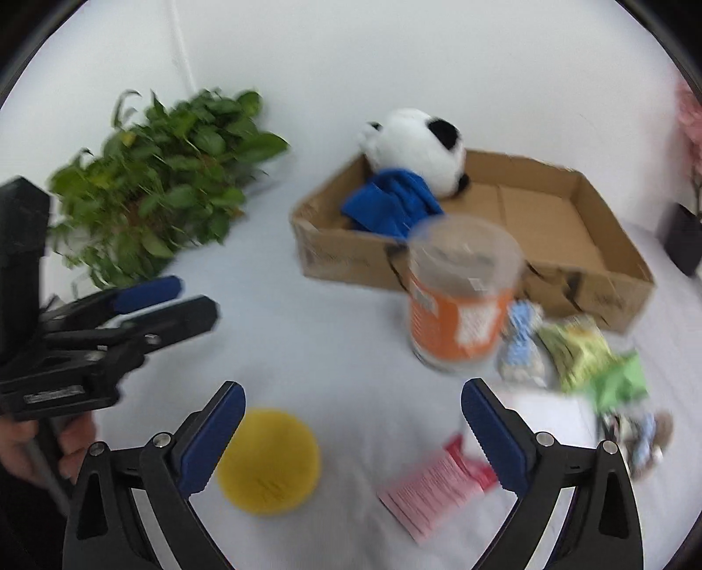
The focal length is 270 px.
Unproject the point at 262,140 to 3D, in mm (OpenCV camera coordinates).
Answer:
(-187, -340, 466)

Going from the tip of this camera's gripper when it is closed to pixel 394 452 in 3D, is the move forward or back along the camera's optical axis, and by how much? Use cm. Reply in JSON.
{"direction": "forward", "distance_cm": 5.8}

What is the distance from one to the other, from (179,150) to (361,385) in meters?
0.559

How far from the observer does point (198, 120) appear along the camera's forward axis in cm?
40.5

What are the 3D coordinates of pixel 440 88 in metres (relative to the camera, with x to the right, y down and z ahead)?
(0.162, -0.401, 0.367)

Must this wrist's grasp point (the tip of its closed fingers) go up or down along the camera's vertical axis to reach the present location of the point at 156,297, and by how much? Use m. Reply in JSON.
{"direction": "up", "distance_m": 0.041}

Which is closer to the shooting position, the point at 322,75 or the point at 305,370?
the point at 305,370

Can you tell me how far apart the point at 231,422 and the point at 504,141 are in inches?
22.71

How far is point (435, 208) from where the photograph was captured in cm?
35.9

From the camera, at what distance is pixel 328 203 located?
0.363 metres

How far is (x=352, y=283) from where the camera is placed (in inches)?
12.98

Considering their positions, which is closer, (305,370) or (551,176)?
(305,370)

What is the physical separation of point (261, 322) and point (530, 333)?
0.955 feet

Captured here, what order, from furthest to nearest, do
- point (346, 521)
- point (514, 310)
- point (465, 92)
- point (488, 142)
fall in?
point (488, 142) > point (465, 92) > point (514, 310) > point (346, 521)

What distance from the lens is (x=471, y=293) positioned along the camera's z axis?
0.180 meters

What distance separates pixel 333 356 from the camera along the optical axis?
0.855 ft

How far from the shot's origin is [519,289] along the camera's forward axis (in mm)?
250

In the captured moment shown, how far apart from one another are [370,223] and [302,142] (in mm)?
358

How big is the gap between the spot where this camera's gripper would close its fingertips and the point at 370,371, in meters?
0.117

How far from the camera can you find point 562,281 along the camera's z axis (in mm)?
220

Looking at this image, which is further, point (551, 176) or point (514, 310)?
point (551, 176)

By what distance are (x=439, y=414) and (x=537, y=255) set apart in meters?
0.274

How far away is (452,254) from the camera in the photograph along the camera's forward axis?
17.9 centimetres

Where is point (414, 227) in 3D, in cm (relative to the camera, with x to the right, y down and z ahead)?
(8.2, -10.3, 34.8)

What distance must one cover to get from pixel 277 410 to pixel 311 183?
1.753ft

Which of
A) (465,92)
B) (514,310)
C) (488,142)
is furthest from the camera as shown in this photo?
(488,142)

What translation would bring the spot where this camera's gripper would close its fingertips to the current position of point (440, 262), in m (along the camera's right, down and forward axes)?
(0.059, -0.066, 0.050)
